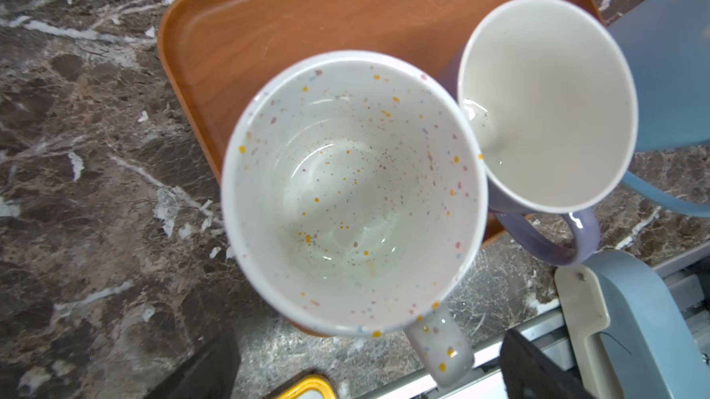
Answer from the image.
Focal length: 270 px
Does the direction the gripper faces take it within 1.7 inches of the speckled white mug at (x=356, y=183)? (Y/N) Y
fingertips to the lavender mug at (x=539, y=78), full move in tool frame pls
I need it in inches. 3.8 inches to the right, then 2.9 inches up, then 3.7 inches forward
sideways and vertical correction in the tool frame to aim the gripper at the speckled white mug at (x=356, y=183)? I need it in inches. 0.2 inches to the left, then 0.9 inches up
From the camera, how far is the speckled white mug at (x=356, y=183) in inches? 6.0 inches
